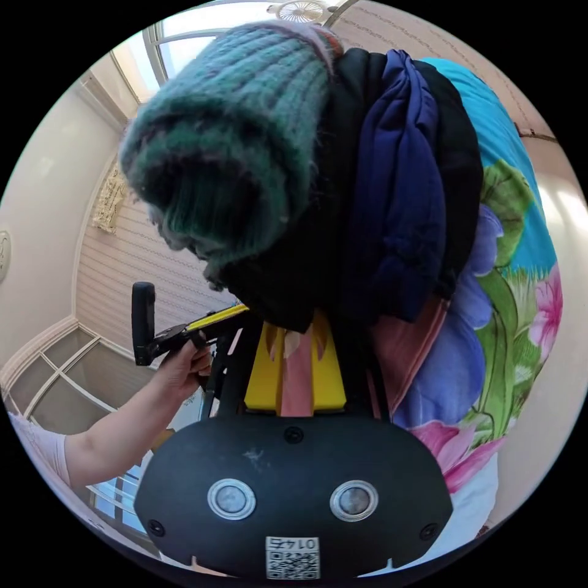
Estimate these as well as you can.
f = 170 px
- Please tell me the depth of pixel (345, 437) as seen from the camera.
- 1.7 inches
- What's the z-distance of pixel (237, 436) from the camera?
- 1.7 inches
- Straight-line distance, pixel (343, 449) to pixel (267, 373)?
- 1.7 inches
- How do pixel (267, 373) and pixel (343, 449) compare, which is closer to the camera?
- pixel (343, 449)
- Estimate the distance that separates pixel (345, 437) and pixel (338, 408).
- 0.6 inches
- Which has the larger depth value, pixel (345, 436) or pixel (269, 372)?
- pixel (269, 372)
